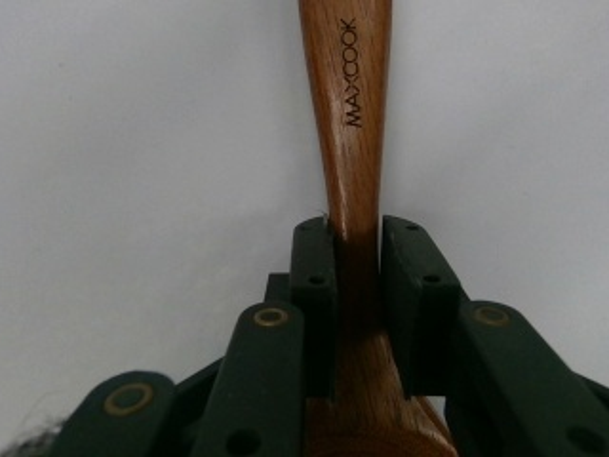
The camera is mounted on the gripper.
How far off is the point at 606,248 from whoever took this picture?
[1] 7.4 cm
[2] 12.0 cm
2
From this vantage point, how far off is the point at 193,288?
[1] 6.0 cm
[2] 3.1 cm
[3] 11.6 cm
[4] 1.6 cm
3
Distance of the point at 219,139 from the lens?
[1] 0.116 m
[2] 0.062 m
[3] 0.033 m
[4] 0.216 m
1
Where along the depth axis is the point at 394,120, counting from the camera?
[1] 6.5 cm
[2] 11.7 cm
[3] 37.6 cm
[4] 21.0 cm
2
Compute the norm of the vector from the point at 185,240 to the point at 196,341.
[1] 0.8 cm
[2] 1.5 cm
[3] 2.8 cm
3
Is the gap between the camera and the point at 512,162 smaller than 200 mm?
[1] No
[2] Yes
2
